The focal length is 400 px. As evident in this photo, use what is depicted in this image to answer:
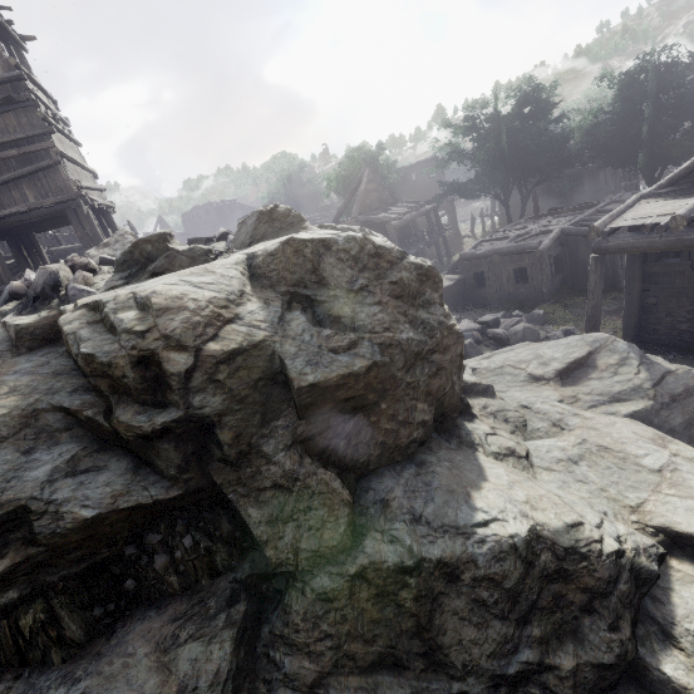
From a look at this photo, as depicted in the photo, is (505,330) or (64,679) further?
(505,330)

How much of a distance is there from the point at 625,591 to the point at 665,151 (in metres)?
32.3

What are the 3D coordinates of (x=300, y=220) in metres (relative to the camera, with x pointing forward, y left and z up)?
(7.16, 0.82, 2.23)

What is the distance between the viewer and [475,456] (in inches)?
258

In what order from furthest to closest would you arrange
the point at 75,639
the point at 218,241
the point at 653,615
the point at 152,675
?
the point at 218,241 → the point at 653,615 → the point at 75,639 → the point at 152,675

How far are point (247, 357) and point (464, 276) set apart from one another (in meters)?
20.1

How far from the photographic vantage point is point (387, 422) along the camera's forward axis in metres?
5.74

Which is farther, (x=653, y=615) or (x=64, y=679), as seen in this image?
(x=653, y=615)

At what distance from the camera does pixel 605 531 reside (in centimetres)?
520

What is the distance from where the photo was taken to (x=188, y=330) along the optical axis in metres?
4.22

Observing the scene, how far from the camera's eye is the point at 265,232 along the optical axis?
7.01 m

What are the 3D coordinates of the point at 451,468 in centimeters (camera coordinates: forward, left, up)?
(572, -149, -175)

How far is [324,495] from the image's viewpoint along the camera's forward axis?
4627 mm

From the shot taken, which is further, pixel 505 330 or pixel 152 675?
pixel 505 330

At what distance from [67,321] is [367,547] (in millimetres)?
4386

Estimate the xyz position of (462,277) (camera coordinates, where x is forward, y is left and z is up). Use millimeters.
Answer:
(22475, -6412, 3805)

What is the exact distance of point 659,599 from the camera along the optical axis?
196 inches

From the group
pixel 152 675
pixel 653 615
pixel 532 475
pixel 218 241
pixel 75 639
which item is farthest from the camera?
pixel 218 241

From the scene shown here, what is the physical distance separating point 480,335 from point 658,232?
6218 mm

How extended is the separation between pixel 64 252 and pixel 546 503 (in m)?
26.2

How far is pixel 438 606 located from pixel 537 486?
2.43 metres

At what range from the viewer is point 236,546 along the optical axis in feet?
16.2

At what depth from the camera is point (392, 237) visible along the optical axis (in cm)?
2736
